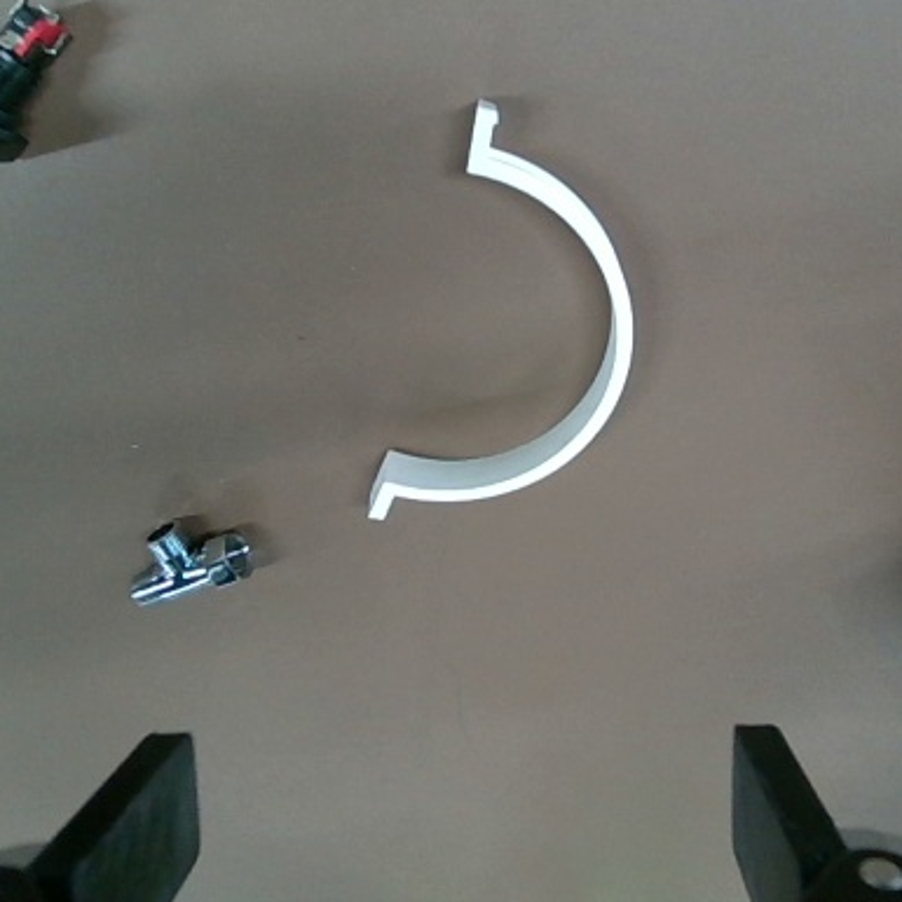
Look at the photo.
Q: how far left right up down to get on the curved white clip at pixel <408, 476>
A: Left: 1.8 inches, then up: 0.3 inches
Q: How far is it, along the gripper's heading, from the fingertips to the curved white clip at pixel <408, 476>?
A: 10.2 inches
